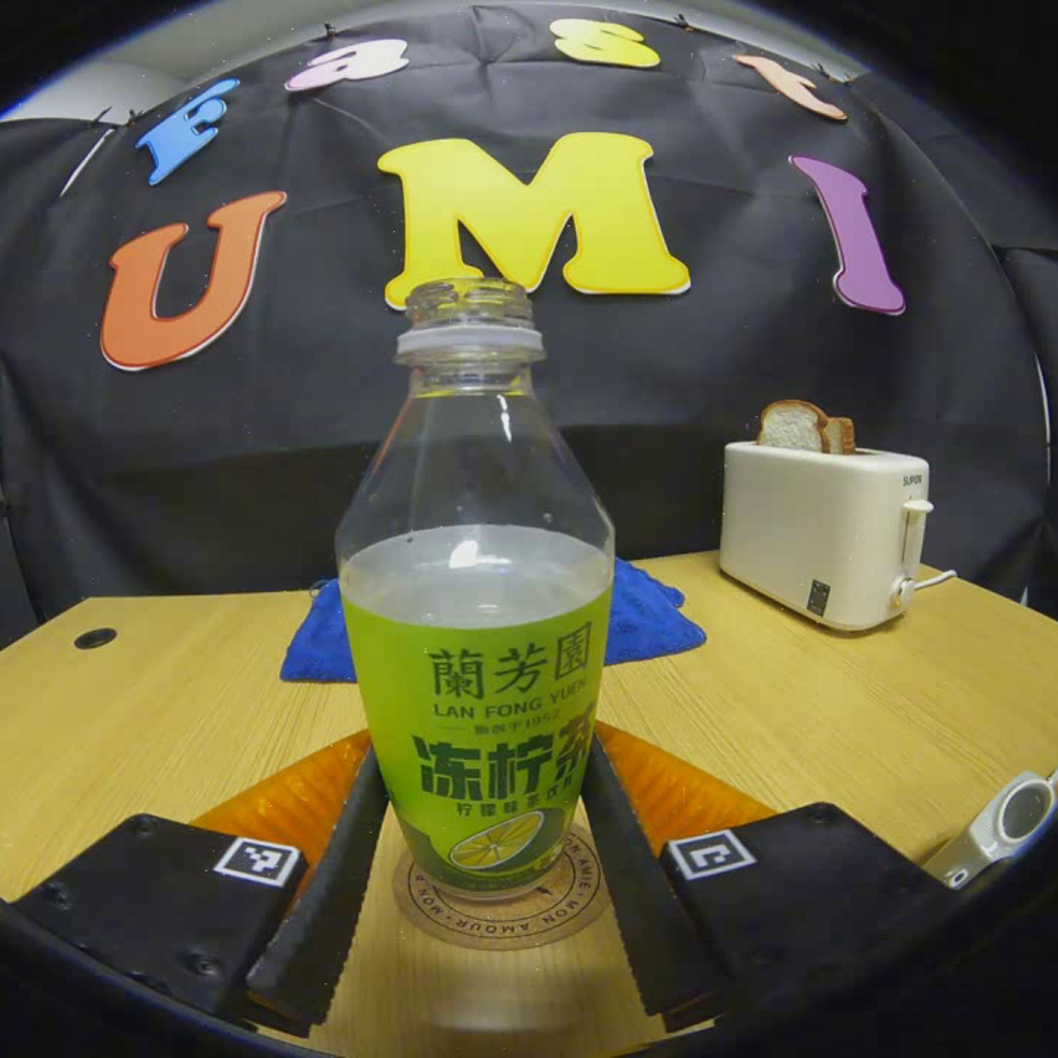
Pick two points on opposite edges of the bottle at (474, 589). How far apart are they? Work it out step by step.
True size ≈ 5.4 cm
Opposite edges: (341, 589), (609, 589)
Apparent size = 609 − 341 = 268 px
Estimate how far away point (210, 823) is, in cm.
7.6
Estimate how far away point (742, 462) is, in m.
0.388
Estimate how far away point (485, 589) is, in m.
0.082
